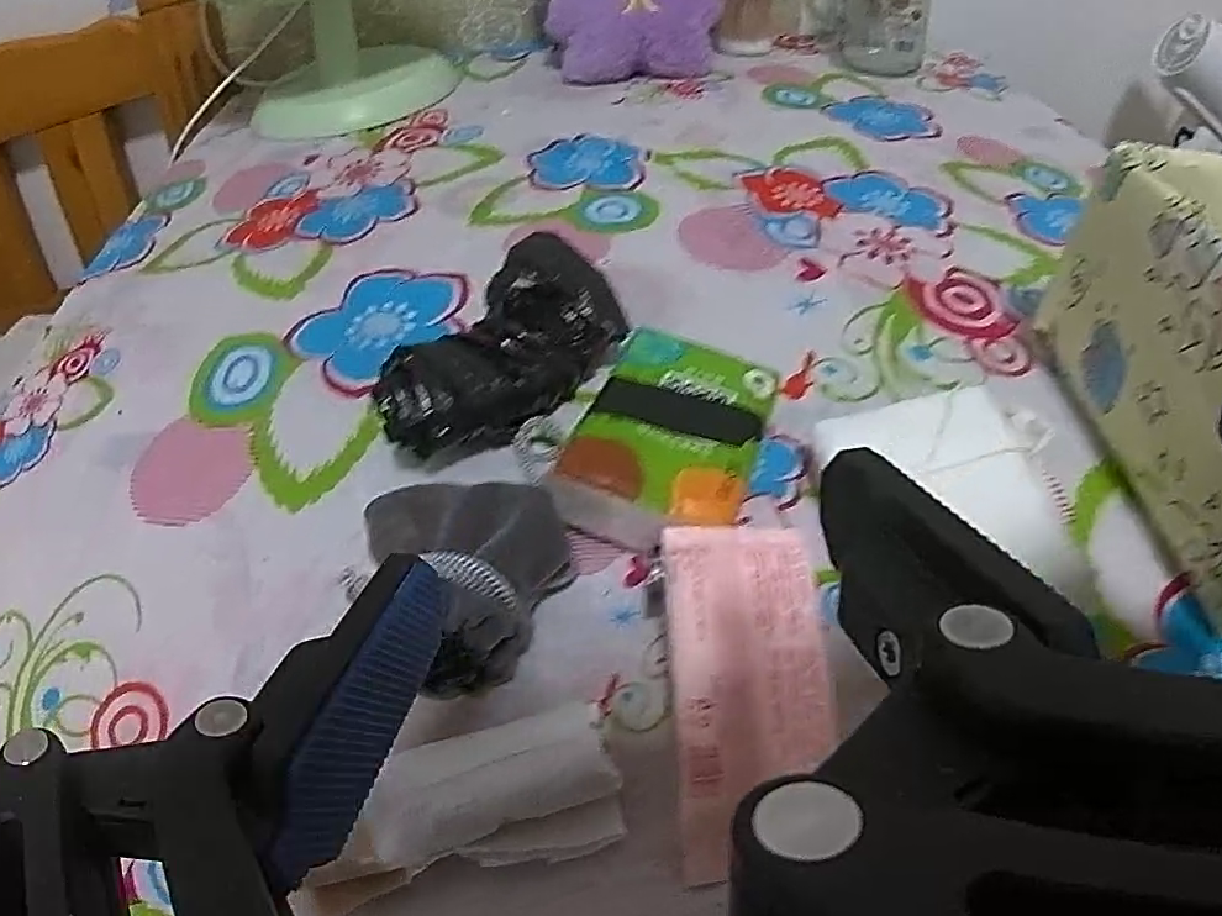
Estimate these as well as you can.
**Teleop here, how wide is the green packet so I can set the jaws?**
5.3 cm.

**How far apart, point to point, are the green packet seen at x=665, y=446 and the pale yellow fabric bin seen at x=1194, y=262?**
17.9 cm.

